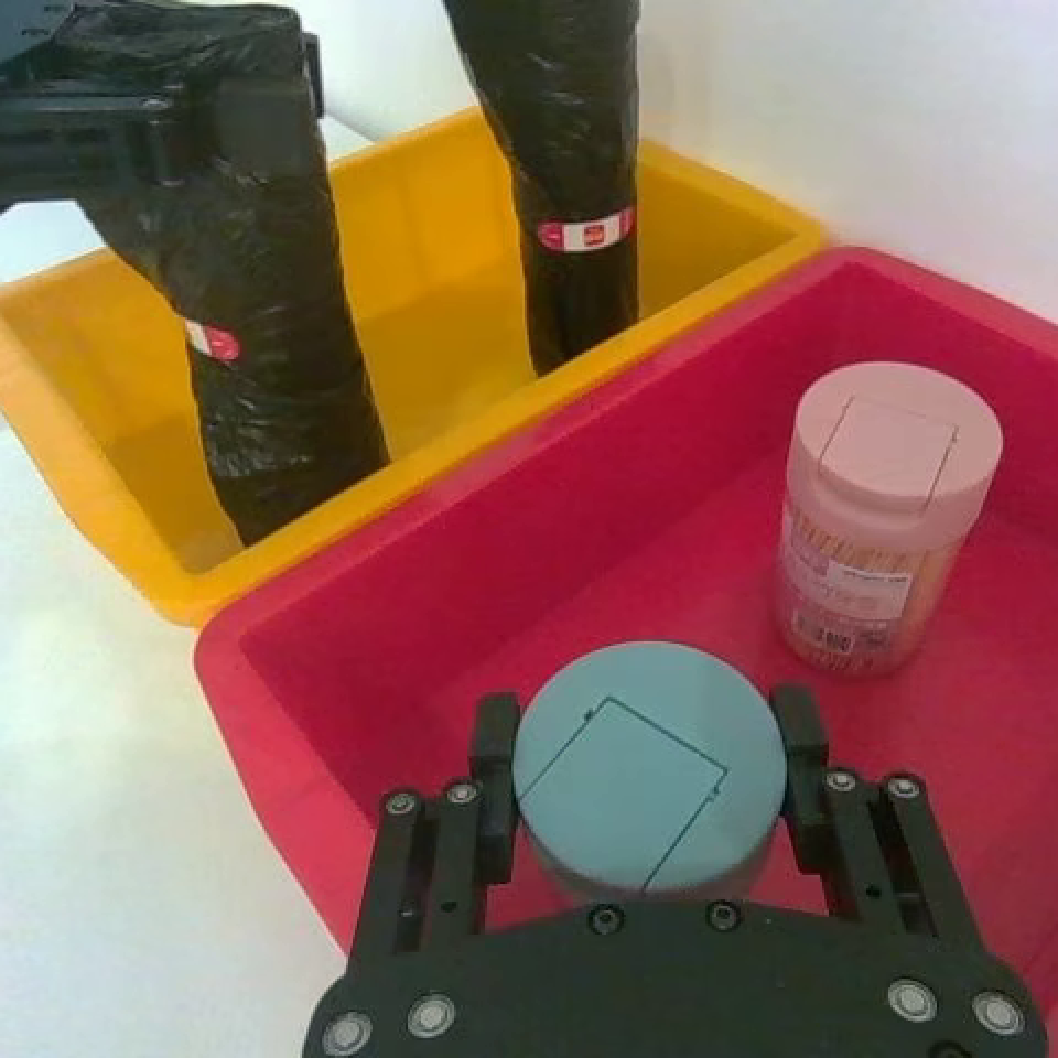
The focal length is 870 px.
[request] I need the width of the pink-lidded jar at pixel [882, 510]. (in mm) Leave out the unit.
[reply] 45
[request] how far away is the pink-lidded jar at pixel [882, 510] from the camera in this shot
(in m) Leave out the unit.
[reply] 0.200
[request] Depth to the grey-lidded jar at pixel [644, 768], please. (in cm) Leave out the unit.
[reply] 14.4
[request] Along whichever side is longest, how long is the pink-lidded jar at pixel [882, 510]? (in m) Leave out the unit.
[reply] 0.087
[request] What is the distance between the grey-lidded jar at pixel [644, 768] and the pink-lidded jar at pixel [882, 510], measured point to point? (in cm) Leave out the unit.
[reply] 9.1
